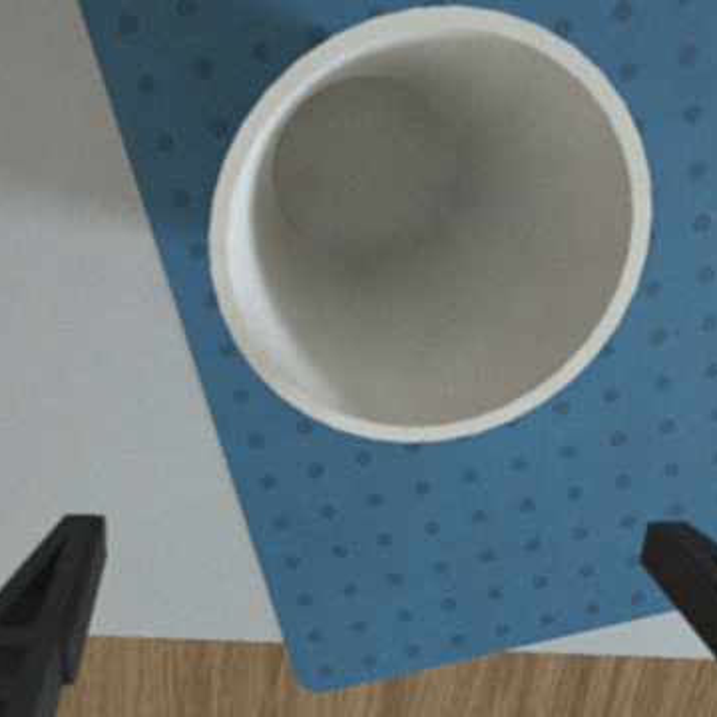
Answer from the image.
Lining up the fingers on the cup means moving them 30 mm to the right and 28 mm up.
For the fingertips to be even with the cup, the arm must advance 106 mm.
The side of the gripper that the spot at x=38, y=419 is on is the left.
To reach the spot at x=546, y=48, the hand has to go right.
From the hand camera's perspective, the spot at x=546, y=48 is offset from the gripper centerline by 71 mm up.
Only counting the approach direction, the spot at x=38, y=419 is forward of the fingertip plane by 112 mm.
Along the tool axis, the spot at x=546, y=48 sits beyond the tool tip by 27 mm.
